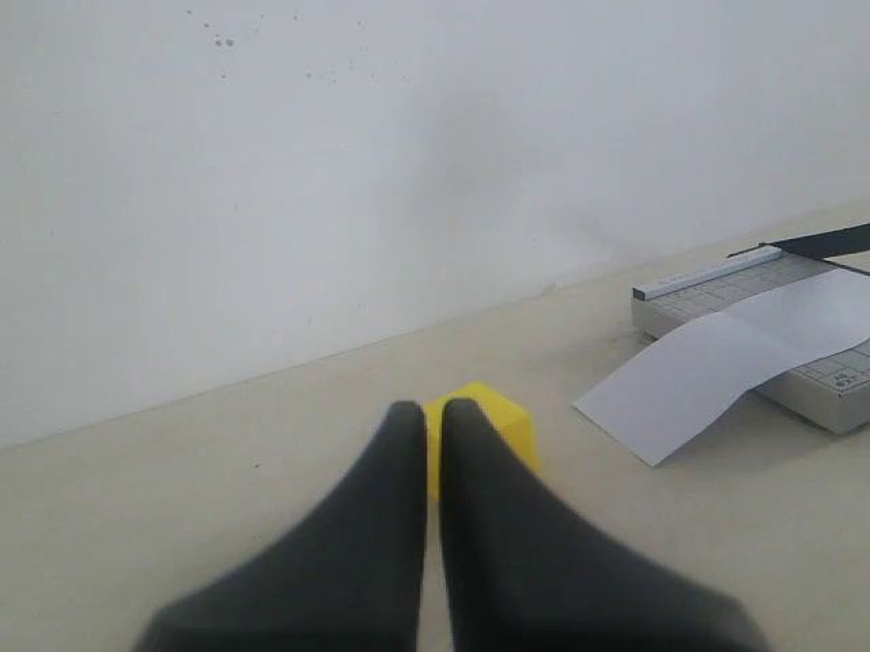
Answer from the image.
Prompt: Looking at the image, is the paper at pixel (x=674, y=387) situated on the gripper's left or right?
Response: right

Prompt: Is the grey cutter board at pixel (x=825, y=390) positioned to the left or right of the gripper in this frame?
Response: right

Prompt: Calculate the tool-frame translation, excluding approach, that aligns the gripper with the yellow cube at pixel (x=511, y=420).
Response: right: 6.1 cm, down: 15.9 cm

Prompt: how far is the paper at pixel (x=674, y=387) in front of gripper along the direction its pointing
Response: 34.0 cm

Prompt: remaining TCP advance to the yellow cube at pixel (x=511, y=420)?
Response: 27.3 cm

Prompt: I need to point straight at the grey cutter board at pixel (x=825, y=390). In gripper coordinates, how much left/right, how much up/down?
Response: right: 27.6 cm, down: 14.7 cm

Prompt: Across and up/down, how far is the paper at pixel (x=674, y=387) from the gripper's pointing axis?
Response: right: 19.5 cm, down: 17.1 cm

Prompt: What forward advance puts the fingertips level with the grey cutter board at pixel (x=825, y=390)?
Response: 29.1 cm

